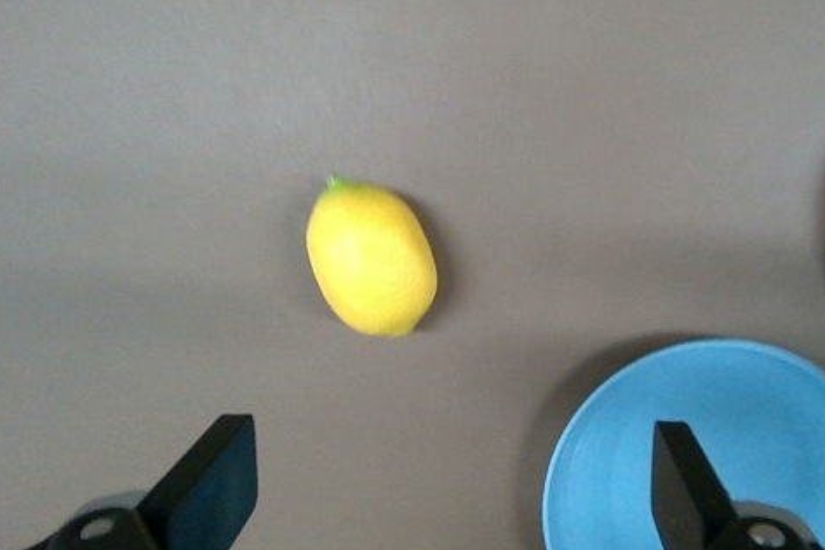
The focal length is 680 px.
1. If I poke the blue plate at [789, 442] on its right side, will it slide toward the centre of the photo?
yes
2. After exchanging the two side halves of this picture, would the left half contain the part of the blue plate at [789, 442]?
yes
